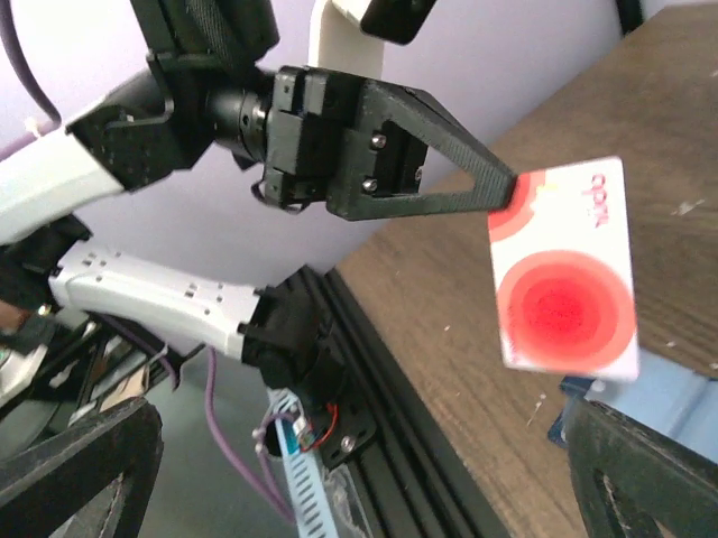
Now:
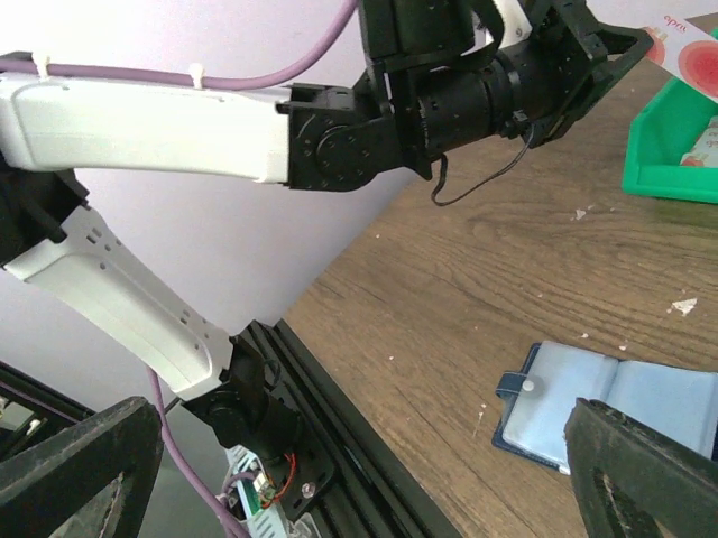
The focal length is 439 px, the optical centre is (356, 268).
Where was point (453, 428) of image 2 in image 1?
[506, 413]
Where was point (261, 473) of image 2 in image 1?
[301, 417]
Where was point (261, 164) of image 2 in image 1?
moved
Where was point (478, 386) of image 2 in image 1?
[539, 375]
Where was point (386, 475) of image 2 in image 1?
[428, 445]
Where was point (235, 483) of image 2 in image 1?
[273, 421]
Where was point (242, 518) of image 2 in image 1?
[279, 455]
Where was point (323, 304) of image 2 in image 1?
[380, 260]
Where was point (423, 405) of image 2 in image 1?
[476, 383]
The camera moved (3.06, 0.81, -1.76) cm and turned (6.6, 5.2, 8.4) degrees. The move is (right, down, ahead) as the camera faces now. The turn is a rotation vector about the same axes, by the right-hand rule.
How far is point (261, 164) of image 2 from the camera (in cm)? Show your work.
Same point in image 1: it moved, so can't triangulate
Depth by eye: about 29.2 cm
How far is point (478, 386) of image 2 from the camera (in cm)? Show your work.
Same point in image 1: (539, 375)
Lens distortion: small
With the camera's turn undone = (539, 375) rotated by (-6.6, -5.2, -8.4) degrees = (516, 400)
Shift in x = 516 - 478 = 38 px
Pixels from centre = 516 - 356 = 160 px
Depth = (focal length * move right - pixels from centre * move ahead) / shift = (439 * 3.06 - 160 * (-1.76)) / 38 = (1343.34 - (-281.6)) / 38 = 1624.94 / 38 = 42.8 cm
